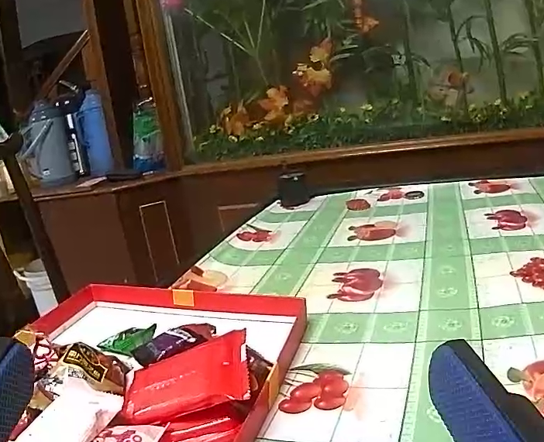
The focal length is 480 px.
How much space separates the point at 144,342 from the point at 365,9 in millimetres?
1423

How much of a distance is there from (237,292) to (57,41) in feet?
16.526

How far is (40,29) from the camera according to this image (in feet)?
14.461

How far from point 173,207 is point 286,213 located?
99.6 cm

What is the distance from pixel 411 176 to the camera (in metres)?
1.532

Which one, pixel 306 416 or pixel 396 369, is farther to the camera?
pixel 396 369

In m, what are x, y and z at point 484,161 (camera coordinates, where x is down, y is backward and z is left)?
(-0.188, -1.448, -0.701)

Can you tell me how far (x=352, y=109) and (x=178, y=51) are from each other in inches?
27.22

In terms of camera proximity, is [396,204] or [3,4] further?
[3,4]

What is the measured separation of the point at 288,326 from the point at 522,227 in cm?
38.1

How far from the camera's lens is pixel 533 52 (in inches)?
54.89

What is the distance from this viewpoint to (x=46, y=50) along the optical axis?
458.5cm

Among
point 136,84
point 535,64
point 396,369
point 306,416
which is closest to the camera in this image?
point 306,416

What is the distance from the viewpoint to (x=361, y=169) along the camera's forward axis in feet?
5.167

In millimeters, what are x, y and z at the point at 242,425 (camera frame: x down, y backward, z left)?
(133, -289, 17)

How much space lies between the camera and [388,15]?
1467 mm

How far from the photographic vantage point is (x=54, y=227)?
1.829m

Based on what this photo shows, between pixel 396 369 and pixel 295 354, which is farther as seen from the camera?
pixel 295 354

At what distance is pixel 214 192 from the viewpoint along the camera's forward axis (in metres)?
1.751

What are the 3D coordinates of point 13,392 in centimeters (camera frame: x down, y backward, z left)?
(4.1, -9.4, 5.9)

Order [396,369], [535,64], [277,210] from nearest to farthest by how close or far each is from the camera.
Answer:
[396,369], [277,210], [535,64]

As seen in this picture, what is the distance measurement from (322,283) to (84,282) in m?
1.552

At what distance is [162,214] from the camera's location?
5.820ft
